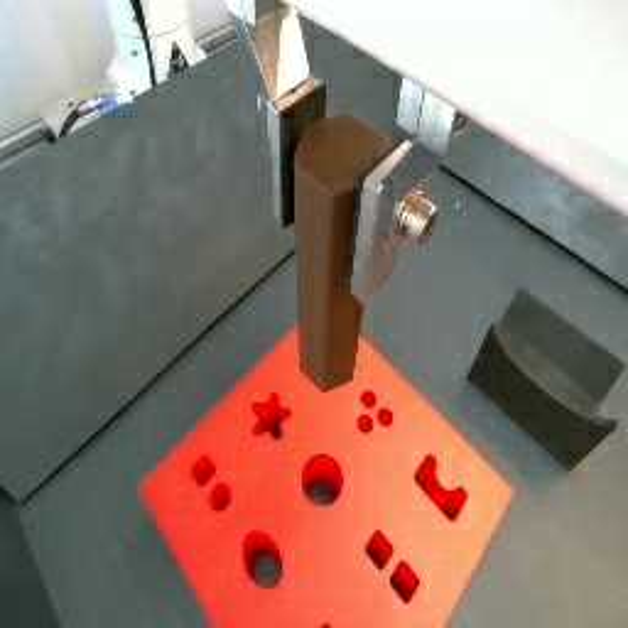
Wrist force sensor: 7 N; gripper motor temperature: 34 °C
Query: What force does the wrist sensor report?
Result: 7 N
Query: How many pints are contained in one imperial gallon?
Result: One imperial gallon contains eight imperial pints.
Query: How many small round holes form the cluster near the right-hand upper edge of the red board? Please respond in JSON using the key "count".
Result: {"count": 3}
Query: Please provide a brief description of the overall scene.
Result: A robotic gripper holds a brown, faceted peg upright near a red board containing variously shaped holes. A dark block with a curved recess rests to the right on a grey surface, and grey panels stand in the background.
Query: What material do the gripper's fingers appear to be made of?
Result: Silver-coloured metal
Query: Report the depth value at point <217, 327>. (Unit: m) Format: JSON
Result: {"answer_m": 0.474}
